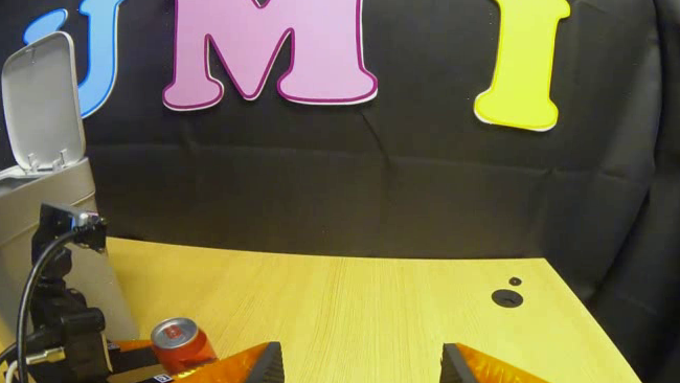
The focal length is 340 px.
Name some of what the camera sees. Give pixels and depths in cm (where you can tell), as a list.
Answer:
- cable (22,323)
- can (182,344): 24.4 cm

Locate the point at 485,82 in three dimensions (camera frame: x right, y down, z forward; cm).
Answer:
(21.7, -19.2, 44.7)

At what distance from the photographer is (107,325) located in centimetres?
31.2

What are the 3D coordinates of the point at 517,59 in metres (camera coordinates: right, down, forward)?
(0.268, -0.239, 0.426)

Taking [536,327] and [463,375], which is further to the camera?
[536,327]

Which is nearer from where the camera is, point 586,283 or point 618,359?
point 618,359

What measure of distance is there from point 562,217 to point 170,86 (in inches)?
29.58

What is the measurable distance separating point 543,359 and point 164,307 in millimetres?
565

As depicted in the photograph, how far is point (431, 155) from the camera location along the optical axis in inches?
20.03

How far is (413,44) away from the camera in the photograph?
0.432 m

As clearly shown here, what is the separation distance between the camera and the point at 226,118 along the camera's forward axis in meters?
0.498

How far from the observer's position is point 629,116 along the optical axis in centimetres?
44.2

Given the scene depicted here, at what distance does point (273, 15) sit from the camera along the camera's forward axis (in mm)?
418

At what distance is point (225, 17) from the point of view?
42.0cm

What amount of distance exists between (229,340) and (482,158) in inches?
19.26

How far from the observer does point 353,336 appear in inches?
15.93

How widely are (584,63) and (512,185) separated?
29.0 cm

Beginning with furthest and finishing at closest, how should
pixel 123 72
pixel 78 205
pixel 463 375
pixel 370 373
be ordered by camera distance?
pixel 123 72 > pixel 370 373 > pixel 78 205 > pixel 463 375
